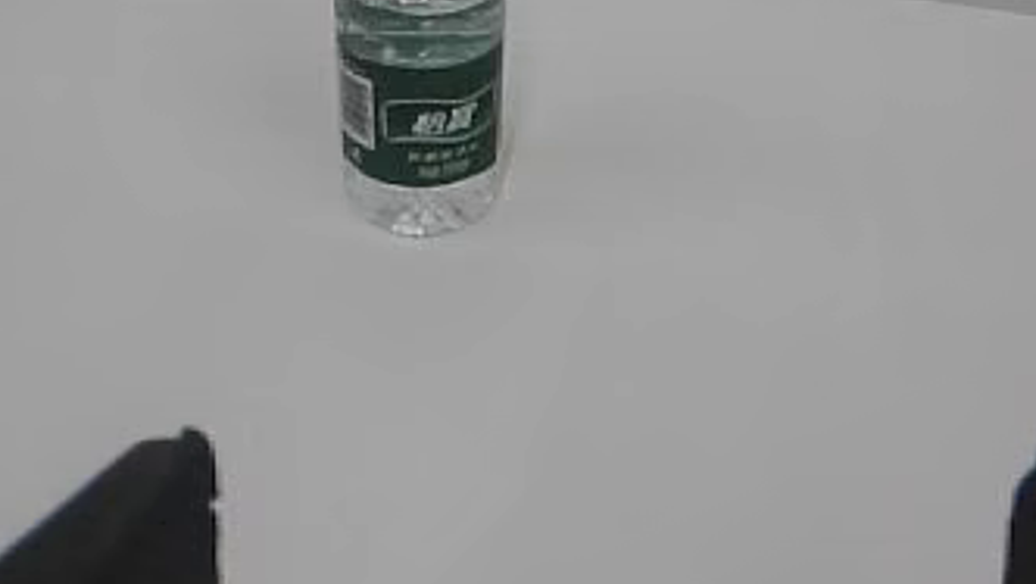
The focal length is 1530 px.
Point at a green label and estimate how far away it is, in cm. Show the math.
Pixel: (416, 123)
Edges: (341, 115), (497, 115)
Span in the image = 497 - 341 = 156 px
True span ~ 5.6 cm
Depth = focal length * true span / span in the image = 1530 * 5.6 / 156 = 54.9 cm
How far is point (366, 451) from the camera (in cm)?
49.5
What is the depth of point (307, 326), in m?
0.54
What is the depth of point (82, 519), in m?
0.10
